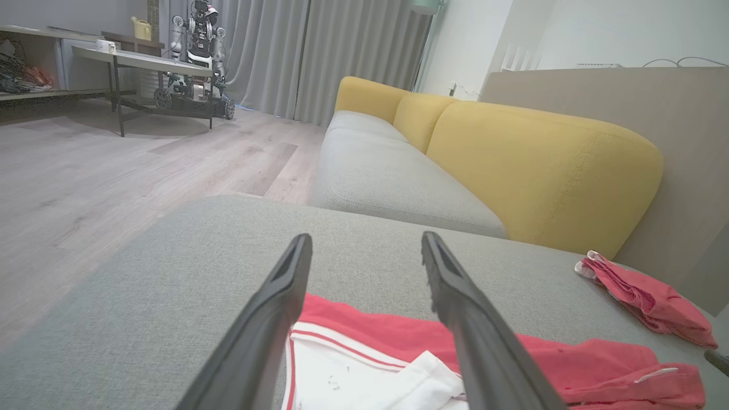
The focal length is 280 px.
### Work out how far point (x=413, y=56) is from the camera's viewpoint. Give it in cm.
Approx. 348.1 cm

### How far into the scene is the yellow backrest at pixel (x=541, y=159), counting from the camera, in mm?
Approx. 809 mm

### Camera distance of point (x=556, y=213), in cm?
Approx. 74.7 cm

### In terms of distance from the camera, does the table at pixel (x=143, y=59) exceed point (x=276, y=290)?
Yes

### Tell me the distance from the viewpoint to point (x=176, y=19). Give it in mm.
Approx. 2356 mm

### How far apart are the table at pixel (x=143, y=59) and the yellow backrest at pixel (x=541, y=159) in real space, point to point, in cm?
Approx. 217.4 cm

